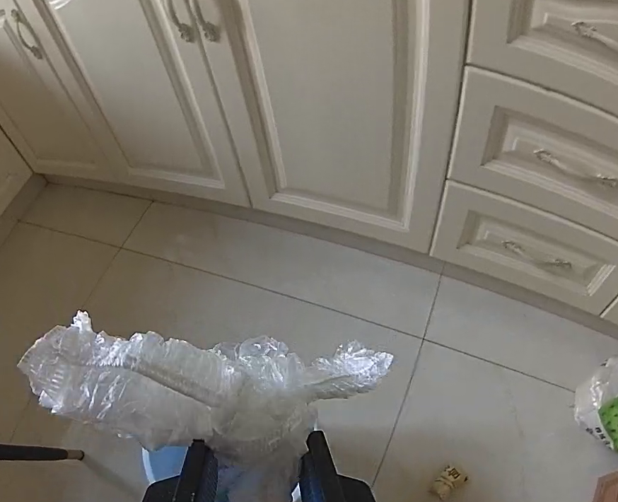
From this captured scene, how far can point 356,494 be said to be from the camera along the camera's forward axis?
0.276 ft

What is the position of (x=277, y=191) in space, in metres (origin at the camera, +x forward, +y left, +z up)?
(0.925, 0.065, 0.126)

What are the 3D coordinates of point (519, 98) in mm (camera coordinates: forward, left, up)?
(526, -290, 219)

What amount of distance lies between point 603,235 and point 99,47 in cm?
96.2

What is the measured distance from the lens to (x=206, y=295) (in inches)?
38.13

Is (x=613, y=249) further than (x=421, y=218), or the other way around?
(x=421, y=218)

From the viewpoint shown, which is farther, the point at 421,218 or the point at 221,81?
the point at 421,218

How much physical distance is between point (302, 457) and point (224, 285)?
89.9 cm

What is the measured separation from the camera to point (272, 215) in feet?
3.34

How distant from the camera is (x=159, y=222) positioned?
1.11m

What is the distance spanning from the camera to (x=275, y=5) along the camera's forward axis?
554mm

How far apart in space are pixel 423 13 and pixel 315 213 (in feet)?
1.69

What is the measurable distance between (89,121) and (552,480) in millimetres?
1271

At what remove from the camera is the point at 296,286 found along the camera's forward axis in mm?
963

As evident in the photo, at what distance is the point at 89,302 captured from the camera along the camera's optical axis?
38.92 inches

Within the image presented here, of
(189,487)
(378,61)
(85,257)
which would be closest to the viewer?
(189,487)

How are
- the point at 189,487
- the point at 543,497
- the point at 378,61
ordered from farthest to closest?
1. the point at 543,497
2. the point at 378,61
3. the point at 189,487

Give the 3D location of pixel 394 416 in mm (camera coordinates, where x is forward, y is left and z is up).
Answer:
(780, -169, -307)

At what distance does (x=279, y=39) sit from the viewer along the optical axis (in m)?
0.60

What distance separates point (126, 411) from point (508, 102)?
605 mm

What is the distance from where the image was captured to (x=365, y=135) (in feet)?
2.32

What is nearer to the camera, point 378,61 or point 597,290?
point 378,61

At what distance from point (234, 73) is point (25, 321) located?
0.84 meters
